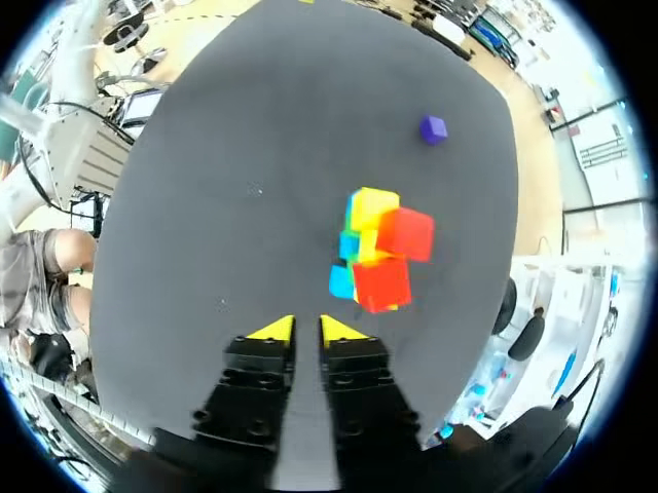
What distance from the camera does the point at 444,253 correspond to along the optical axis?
0.259m

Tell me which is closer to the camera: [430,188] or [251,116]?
[251,116]

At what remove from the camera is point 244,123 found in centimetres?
23.7

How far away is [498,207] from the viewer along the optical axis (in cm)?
27.7

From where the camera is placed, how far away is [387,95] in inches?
10.34

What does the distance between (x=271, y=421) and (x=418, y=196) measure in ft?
0.920

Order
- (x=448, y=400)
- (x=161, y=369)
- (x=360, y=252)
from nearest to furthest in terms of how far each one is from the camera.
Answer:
(x=360, y=252) → (x=161, y=369) → (x=448, y=400)

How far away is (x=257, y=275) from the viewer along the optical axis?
0.232 meters

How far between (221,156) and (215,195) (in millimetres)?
50

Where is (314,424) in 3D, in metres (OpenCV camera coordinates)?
(-0.003, 0.268, 0.230)

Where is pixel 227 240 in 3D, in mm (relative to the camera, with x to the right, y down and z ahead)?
(-99, 1, 230)

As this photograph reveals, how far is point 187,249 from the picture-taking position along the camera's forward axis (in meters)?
0.223

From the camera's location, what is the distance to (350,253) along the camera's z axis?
0.218m

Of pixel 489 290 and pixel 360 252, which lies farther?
pixel 489 290

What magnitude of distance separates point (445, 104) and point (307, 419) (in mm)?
551

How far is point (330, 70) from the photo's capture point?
0.836 feet

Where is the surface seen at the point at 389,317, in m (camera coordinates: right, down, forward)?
(0.090, 0.097, 0.247)

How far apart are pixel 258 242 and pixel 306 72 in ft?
0.839

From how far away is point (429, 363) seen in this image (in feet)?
0.825

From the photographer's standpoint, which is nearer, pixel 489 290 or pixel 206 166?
pixel 206 166

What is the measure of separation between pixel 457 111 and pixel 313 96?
0.262 metres

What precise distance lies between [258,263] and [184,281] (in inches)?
3.81

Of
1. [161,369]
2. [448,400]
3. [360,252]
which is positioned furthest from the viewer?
[448,400]
